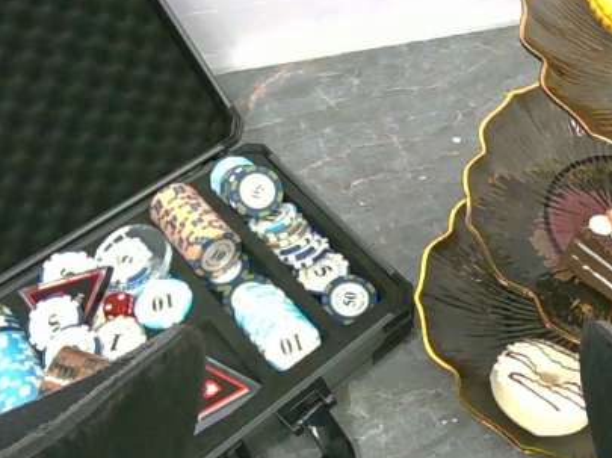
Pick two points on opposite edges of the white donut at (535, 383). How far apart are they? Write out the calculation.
Real size ~ 6.2 cm
Endpoints: (529, 340), (544, 436)
Size in the image = sqrt((544 - 529)**2 + (436 - 340)**2) = 97 px
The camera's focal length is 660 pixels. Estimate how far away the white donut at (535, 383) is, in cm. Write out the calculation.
Distance from the camera = focal length * real size / size in the image = 660 * 6.2 / 97 = 42.2 cm
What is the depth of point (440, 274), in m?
0.474
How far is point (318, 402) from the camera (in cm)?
42.0
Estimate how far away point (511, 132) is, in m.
0.389
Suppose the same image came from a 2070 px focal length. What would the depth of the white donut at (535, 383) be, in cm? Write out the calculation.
Distance from the camera = focal length * real size / size in the image = 2070 * 6.2 / 97 = 132.3 cm
